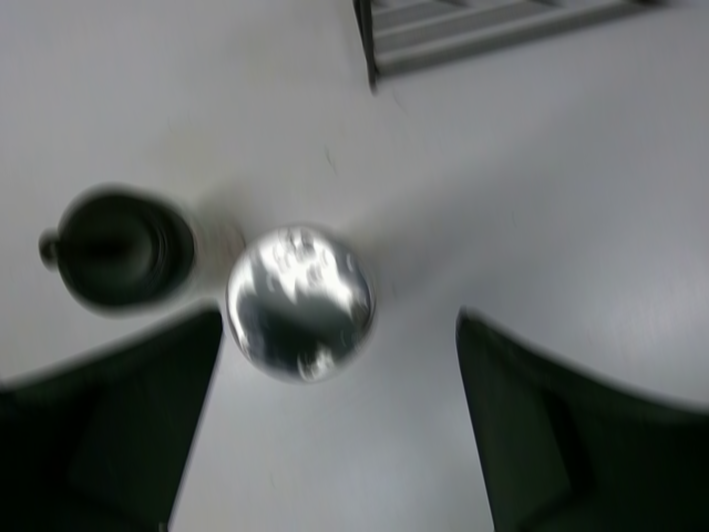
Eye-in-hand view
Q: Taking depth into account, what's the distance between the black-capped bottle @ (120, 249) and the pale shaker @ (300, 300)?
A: Roughly 10.3 centimetres
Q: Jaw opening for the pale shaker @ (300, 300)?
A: Roughly 5.7 centimetres
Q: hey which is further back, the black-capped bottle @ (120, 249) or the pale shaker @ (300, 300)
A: The black-capped bottle
